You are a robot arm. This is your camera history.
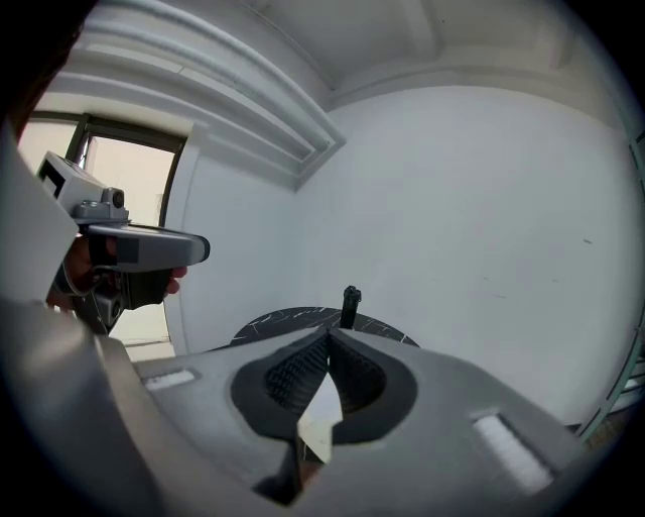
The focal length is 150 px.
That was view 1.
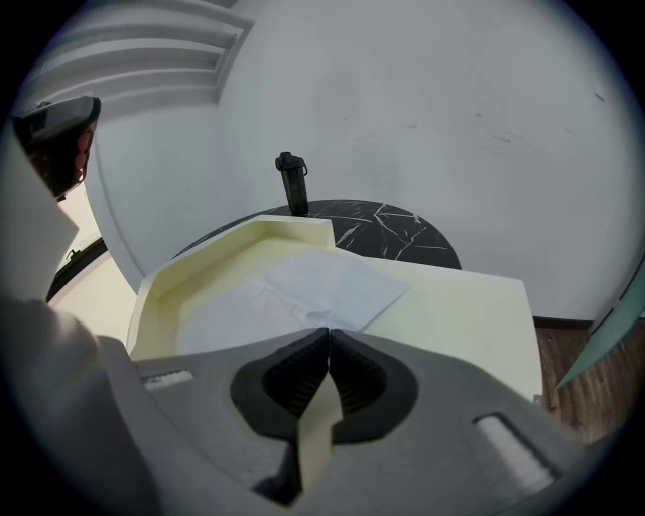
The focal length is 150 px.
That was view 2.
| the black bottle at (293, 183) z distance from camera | 0.49 m |
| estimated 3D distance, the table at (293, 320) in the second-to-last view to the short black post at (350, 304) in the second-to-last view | 0.29 m |
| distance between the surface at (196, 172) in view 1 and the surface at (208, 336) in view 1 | 1.20 m |
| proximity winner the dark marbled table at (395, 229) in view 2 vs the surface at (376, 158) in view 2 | the dark marbled table at (395, 229) in view 2 |
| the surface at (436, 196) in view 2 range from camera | 0.55 m |
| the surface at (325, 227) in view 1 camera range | 1.24 m |
